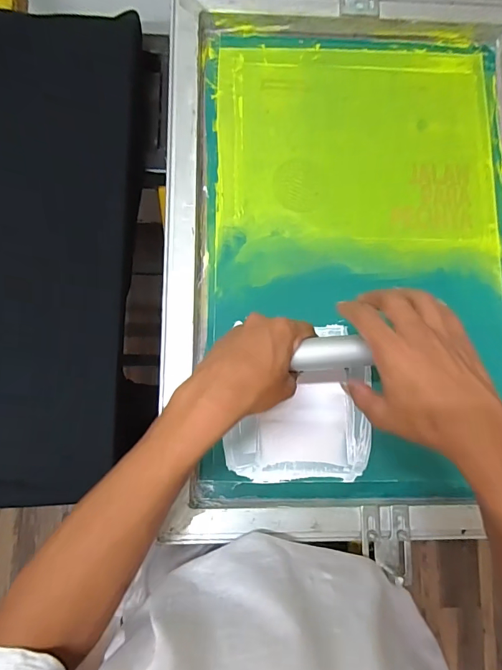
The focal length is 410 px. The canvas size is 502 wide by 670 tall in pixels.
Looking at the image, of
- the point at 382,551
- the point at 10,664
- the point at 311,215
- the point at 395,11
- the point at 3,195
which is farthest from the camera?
the point at 3,195

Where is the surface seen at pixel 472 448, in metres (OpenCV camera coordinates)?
(0.142, 0.074, 0.254)

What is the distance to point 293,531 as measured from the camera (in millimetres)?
406

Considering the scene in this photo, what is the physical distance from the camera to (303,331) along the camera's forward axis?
0.348 metres

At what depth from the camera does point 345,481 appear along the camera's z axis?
444 mm

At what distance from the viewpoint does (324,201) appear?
0.527m

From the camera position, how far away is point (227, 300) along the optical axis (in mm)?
493

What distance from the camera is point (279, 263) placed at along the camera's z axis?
0.507 meters

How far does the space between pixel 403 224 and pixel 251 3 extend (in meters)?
0.343

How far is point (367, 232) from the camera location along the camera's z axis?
518mm

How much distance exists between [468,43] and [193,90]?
1.235 feet

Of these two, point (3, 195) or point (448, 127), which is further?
point (3, 195)

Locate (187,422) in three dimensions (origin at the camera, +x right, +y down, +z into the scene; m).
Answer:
(-0.044, 0.063, 0.281)

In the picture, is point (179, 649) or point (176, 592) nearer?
point (179, 649)

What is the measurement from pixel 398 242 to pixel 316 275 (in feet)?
0.367

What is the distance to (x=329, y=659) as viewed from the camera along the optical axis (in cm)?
23.4

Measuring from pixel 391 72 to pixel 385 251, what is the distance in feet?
0.805

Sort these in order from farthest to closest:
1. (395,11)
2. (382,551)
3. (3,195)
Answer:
(3,195), (395,11), (382,551)

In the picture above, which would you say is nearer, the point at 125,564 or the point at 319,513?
the point at 125,564

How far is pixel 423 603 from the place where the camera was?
1.166 meters

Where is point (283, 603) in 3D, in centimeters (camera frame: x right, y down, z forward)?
(2.4, 19.9, 28.2)

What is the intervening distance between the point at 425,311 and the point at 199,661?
28.8 centimetres

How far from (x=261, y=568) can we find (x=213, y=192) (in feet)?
1.389
